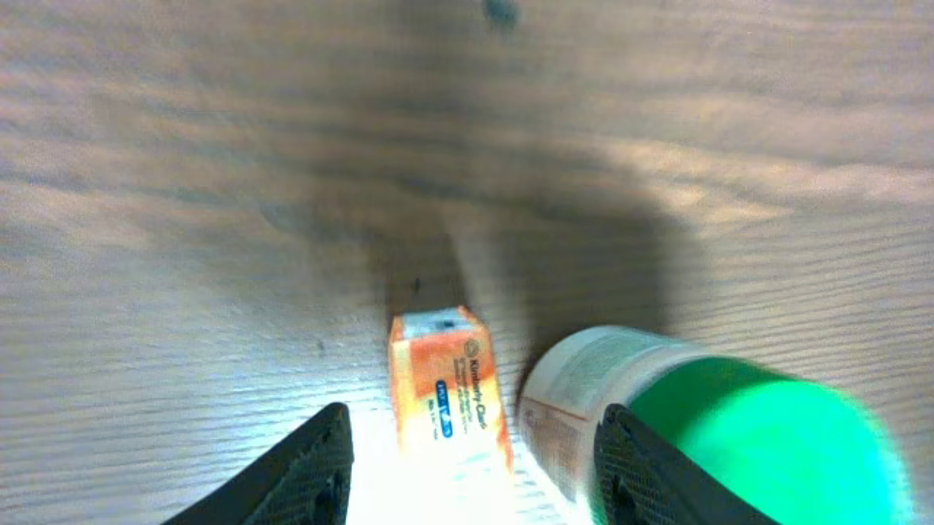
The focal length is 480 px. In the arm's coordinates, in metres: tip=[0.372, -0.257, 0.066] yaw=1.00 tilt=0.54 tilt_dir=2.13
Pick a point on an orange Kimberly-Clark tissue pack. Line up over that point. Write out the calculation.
Orange Kimberly-Clark tissue pack: pixel (453, 429)
Where the gripper would land: (444, 401)
Error right in the picture ≈ 0.003 m
Error up in the picture ≈ -0.006 m
Picture right, in the arm's axes = (cos(yaw), sin(yaw)) = (cos(1.00), sin(1.00)) = (0.540, 0.841)
Picture up, in the arm's axes = (-sin(yaw), cos(yaw)) = (-0.841, 0.540)
Move = error right × picture right + error up × picture up = 0.003 × (0.540, 0.841) + (-0.006) × (-0.841, 0.540) = (0.007, -0.001) m
Goal = tip + move = (0.372, -0.257) + (0.007, -0.001) = (0.379, -0.258) m
Distance to move = √(0.007² + (-0.001)²) = 0.007 m
Already lined up (within 0.02 m)? 0.007 < 0.02, so yes
